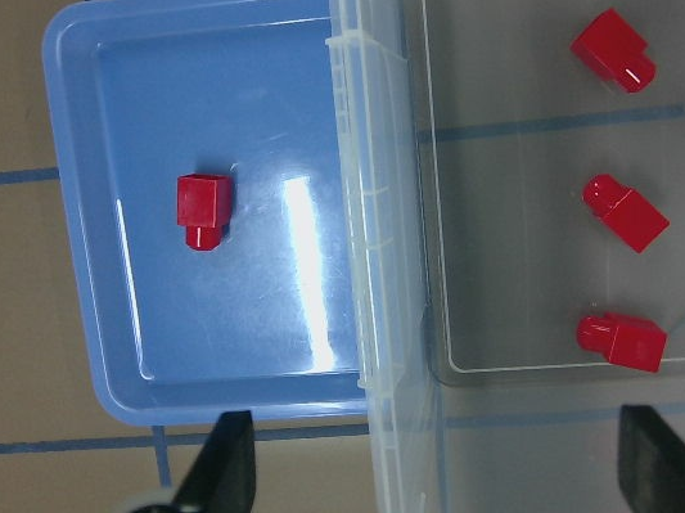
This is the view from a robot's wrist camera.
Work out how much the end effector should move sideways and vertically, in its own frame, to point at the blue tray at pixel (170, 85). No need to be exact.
Move the gripper 19 cm left and 12 cm up.
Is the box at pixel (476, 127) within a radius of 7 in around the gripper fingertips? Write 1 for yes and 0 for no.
0
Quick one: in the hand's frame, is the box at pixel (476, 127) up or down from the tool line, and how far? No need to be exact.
The up/down offset of the box at pixel (476, 127) from the tool axis, in the gripper frame, is 9 cm up.
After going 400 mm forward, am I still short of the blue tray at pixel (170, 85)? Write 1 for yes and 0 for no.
0
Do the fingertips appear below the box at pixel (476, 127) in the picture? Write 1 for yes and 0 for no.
1.
